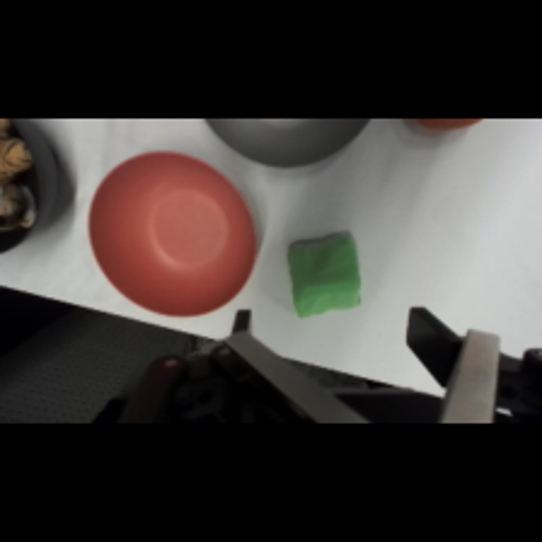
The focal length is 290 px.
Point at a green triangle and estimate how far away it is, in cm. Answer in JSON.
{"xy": [325, 274], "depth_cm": 32.7}
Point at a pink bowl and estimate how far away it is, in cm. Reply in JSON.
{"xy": [173, 233], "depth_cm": 36.1}
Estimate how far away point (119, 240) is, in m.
0.335
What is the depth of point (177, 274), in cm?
37.2
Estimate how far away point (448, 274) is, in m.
0.367
